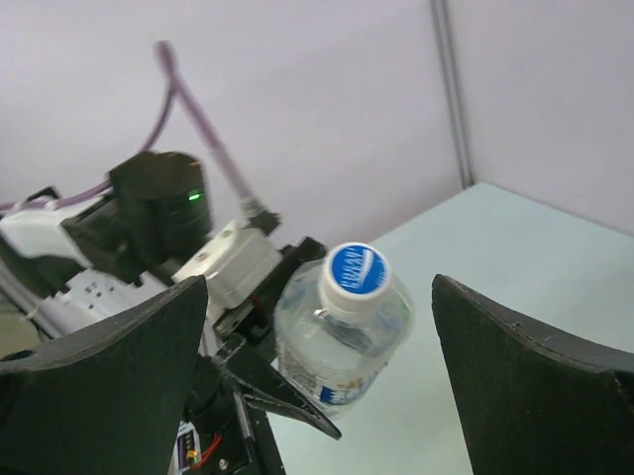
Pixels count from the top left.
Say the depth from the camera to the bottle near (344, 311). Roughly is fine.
7 inches
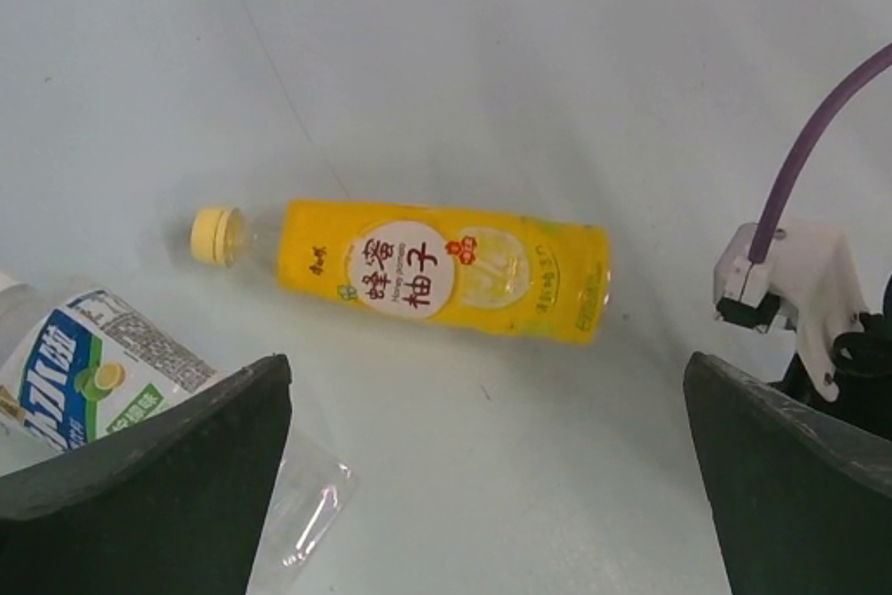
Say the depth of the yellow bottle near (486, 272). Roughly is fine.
14 inches
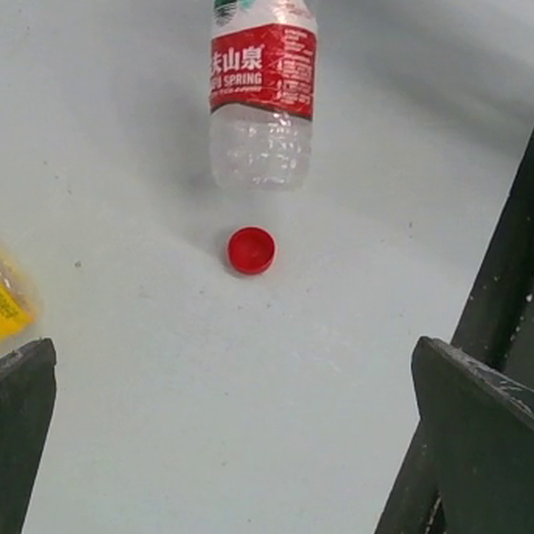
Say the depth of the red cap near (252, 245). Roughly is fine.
16 inches
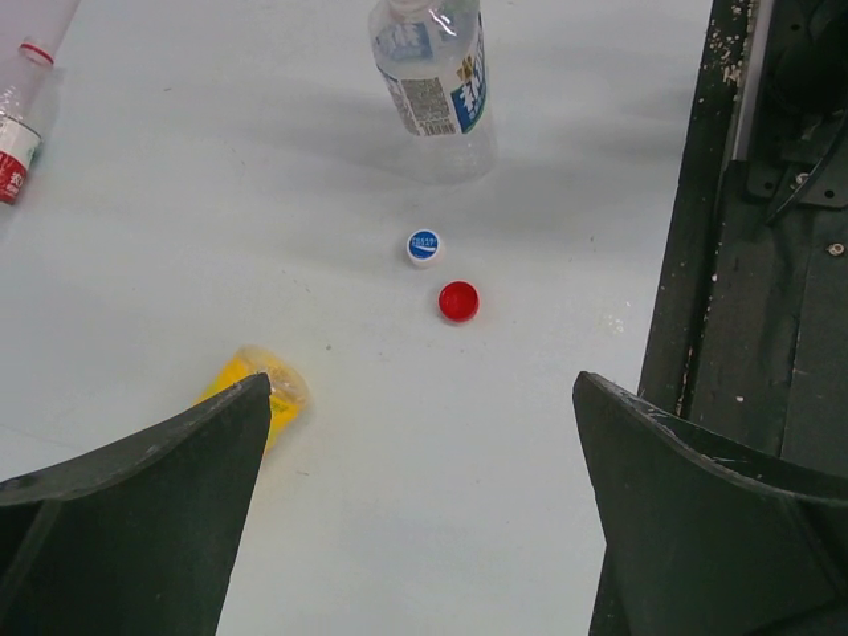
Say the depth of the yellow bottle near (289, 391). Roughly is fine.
16 inches
